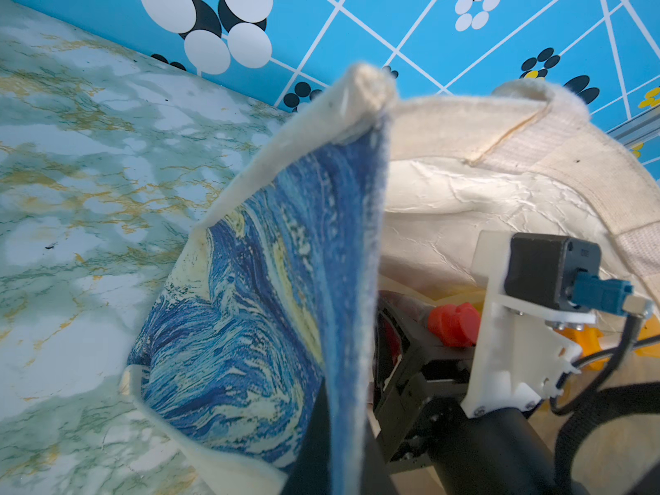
nearer to lens (the spot at x=48, y=304 / the spot at x=515, y=207): spot at x=515, y=207
range to the spot at x=518, y=271 (cm): 13.2
straight-line distance the spot at x=153, y=365 to the spot at x=518, y=271 (cm): 27.6
the spot at x=182, y=119/the spot at x=153, y=365 closer to camera: spot at x=153, y=365
the spot at x=55, y=202 camera range (cm): 24.9
